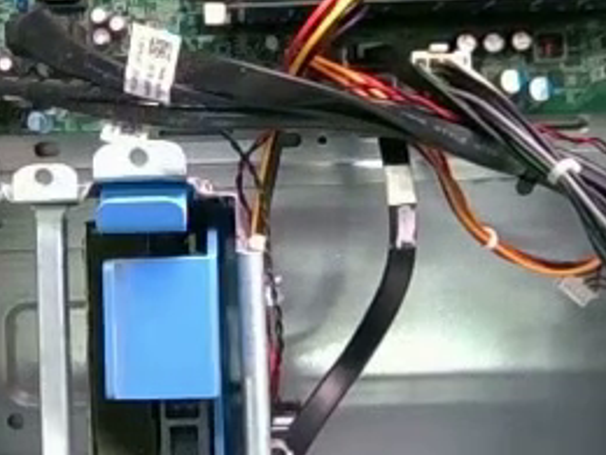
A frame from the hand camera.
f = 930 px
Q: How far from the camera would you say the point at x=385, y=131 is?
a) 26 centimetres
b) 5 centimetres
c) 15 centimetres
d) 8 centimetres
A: a
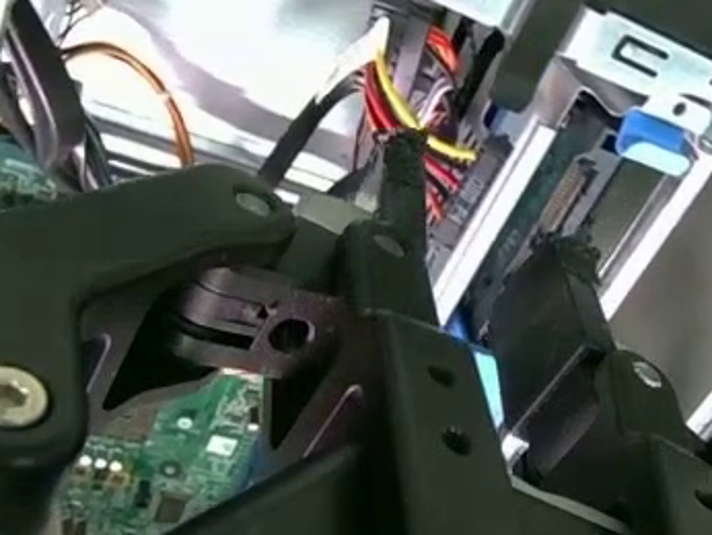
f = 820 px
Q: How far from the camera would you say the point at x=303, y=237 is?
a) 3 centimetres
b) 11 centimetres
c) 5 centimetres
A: b
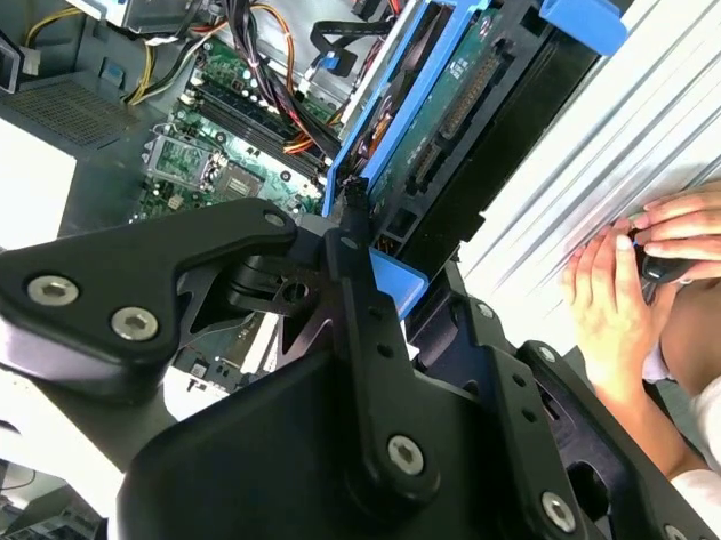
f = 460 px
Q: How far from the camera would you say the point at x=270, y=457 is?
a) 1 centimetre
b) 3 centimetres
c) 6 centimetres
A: c
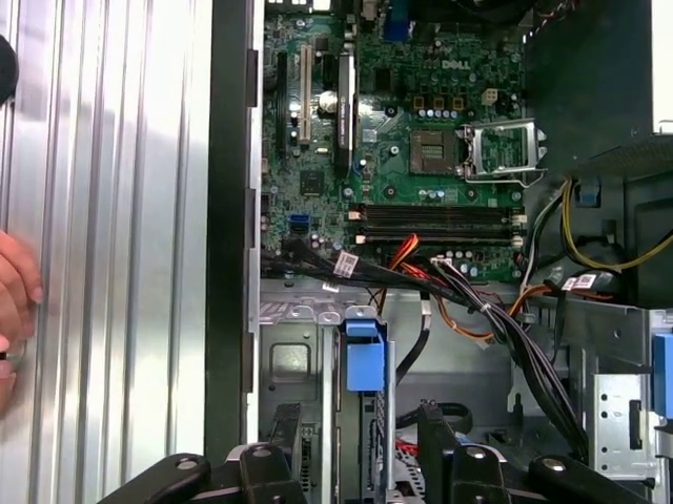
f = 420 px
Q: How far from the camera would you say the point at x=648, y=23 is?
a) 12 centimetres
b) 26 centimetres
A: b
